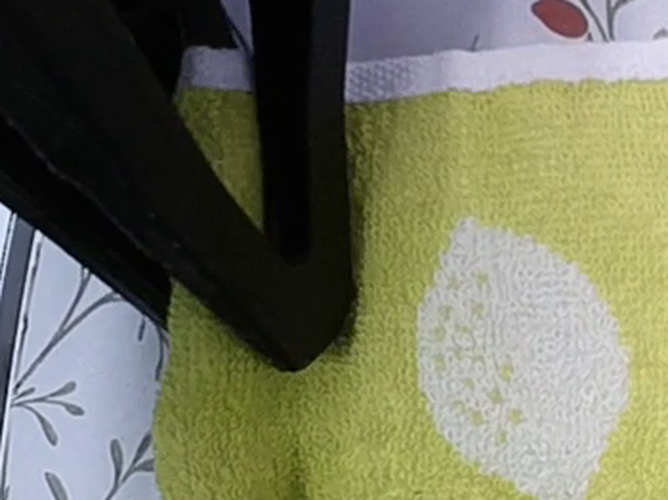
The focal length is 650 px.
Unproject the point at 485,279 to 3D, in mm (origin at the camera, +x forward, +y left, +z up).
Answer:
(95, -23, -4)

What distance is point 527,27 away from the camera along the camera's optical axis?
0.350 feet

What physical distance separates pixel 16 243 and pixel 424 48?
112mm

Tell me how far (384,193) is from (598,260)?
3.5cm

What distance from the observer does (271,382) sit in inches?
3.83

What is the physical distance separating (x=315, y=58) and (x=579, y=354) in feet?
0.181

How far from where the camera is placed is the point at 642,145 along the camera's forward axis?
9.1 centimetres

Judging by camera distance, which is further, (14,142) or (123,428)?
(123,428)

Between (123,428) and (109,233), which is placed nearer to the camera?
(109,233)

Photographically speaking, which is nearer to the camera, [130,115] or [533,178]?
[130,115]

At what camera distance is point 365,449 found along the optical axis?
0.095 m

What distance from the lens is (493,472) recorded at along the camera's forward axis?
8.8 centimetres

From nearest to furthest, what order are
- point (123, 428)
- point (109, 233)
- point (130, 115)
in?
point (130, 115)
point (109, 233)
point (123, 428)

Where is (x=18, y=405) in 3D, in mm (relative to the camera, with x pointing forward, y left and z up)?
(122, 65, -33)

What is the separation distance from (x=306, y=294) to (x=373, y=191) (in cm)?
2.2

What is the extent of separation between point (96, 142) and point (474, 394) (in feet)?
0.205

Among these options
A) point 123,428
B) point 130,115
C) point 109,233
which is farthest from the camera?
point 123,428

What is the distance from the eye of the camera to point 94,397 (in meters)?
0.117

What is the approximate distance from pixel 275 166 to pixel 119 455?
0.209ft

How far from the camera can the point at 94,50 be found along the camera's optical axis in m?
0.057

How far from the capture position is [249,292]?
0.081 metres

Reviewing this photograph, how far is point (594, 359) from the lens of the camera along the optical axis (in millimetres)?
87

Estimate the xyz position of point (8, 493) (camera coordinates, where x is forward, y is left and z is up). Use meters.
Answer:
(0.119, 0.067, -0.053)
